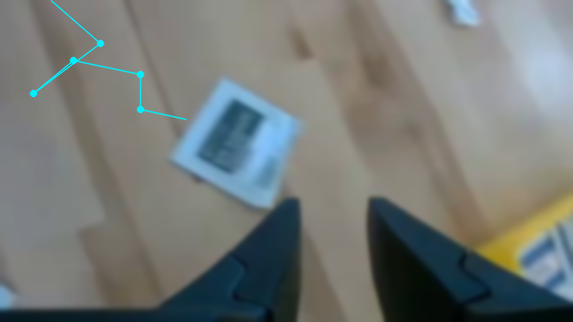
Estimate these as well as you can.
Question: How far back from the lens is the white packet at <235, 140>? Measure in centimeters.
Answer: Approx. 22.2 cm

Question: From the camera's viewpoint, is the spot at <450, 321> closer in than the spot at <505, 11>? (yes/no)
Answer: Yes

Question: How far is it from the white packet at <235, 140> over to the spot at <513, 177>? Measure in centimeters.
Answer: Approx. 16.9 cm

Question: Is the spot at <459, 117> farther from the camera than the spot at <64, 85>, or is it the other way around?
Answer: The spot at <459, 117>

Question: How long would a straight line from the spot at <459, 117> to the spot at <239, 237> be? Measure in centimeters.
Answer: Approx. 15.0 cm

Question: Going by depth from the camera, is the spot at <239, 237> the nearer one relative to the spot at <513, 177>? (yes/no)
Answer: Yes

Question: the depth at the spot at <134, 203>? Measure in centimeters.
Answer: Approx. 20.6 cm

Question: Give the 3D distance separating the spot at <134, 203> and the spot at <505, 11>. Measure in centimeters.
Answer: Approx. 26.3 cm

